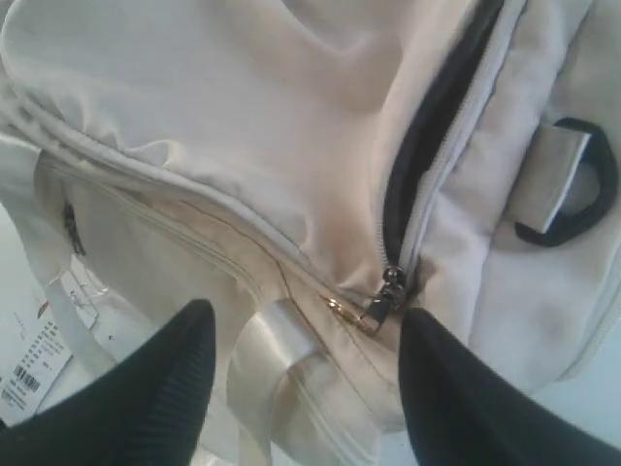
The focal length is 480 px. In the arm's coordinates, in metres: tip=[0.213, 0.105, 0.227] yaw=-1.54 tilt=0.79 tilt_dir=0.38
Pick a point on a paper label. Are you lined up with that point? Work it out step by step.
Paper label: at (29, 373)
Where the gripper would land if lowered straight down: (409, 380)
Gap right in the picture ≈ -0.318 m
Gap up in the picture ≈ 0.007 m
Picture right, in the arm's axes = (cos(yaw), sin(yaw)) = (cos(-1.54), sin(-1.54)) = (0.031, -1.000)
Picture up, in the arm's axes = (-sin(yaw), cos(yaw)) = (1.000, 0.031)
Move = gap right × picture right + gap up × picture up = -0.318 × (0.031, -1.000) + 0.007 × (1.000, 0.031) = (-0.003, 0.318) m
Target = tip + move = (0.213, 0.105) + (-0.003, 0.318) = (0.210, 0.423) m
Distance to move = √((-0.003)² + 0.318²) = 0.318 m
Lined up (within 0.02 m)? 0.318 ≥ 0.02, so no
